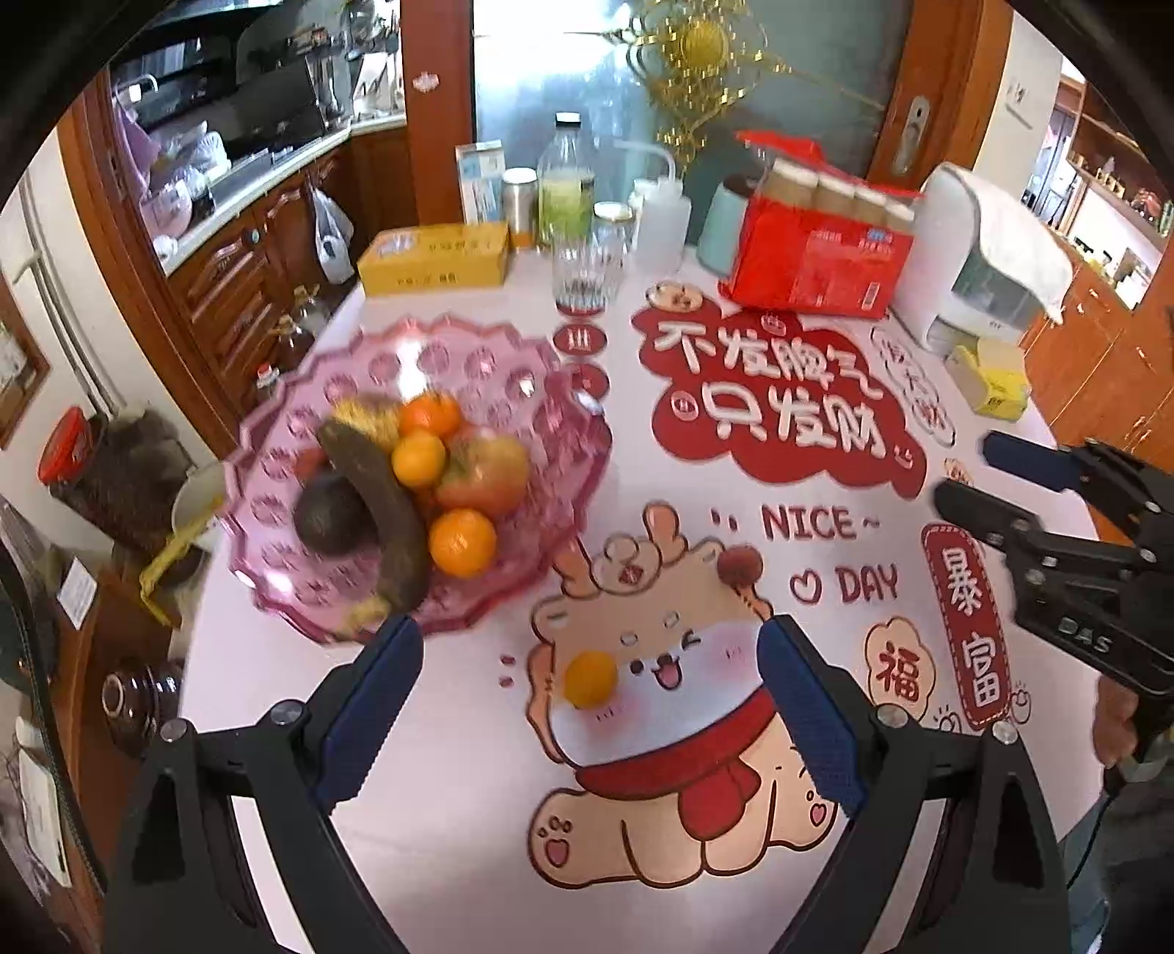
Would pulling the small round orange at (462, 538) toward the red package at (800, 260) mean dragging it to the left in the image? no
If the small round orange at (462, 538) stays put and the red package is nudged so they separate, which way is the red package nudged, right or left, as the camera sees it? right
Towing the small round orange at (462, 538) and the red package away from the lens together, is the small round orange at (462, 538) the trailing one? yes
